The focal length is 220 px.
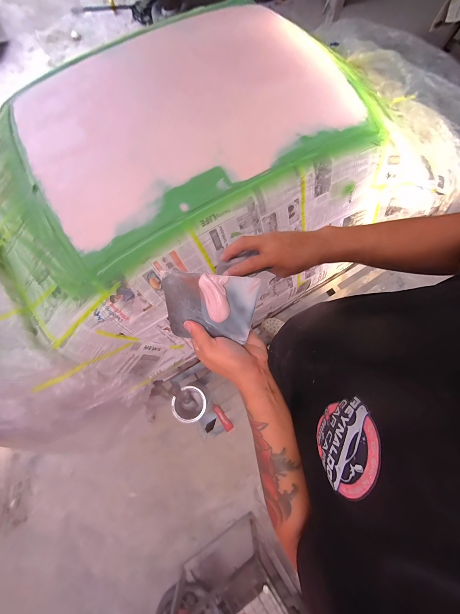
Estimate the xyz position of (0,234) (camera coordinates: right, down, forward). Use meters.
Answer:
(-0.993, -0.313, 0.964)

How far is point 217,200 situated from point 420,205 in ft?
3.893

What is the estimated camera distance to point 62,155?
2.925 feet

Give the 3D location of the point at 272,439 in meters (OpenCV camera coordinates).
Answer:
(0.054, 0.167, 0.281)

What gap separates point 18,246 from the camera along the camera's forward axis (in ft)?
3.058

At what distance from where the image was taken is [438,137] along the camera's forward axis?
1.352 m

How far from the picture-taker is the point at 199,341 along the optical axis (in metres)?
0.293

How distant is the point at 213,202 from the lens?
825 millimetres

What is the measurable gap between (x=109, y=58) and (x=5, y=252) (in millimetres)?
925

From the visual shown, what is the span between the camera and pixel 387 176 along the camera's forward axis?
3.485ft

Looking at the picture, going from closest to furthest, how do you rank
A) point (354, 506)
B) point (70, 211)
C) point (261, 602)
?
point (354, 506) → point (70, 211) → point (261, 602)

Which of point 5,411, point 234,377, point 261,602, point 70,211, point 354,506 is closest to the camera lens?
point 354,506

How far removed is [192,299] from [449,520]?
289 mm

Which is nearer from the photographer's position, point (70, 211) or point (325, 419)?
point (325, 419)

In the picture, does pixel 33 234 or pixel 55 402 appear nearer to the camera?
pixel 33 234

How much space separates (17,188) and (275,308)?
4.573 ft

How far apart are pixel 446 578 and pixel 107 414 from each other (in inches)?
72.74

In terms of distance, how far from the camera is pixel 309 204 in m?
0.953

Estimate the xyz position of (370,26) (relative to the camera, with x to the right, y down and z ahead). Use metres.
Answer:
(1.048, -2.094, 1.666)

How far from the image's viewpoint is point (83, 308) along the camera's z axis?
0.845 m

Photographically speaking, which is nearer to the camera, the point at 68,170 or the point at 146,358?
the point at 68,170

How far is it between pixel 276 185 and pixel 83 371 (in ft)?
3.699

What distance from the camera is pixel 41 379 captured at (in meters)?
0.914
